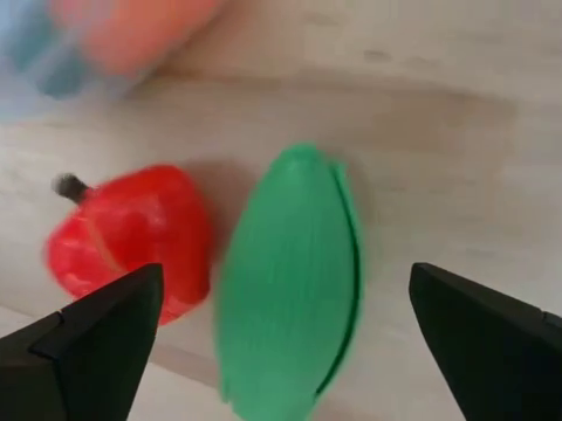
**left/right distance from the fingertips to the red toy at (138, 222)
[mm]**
51 mm to the left

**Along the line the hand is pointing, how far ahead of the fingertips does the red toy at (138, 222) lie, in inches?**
roughly 0.9 in

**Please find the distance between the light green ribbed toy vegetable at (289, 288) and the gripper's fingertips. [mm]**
roughly 5 mm

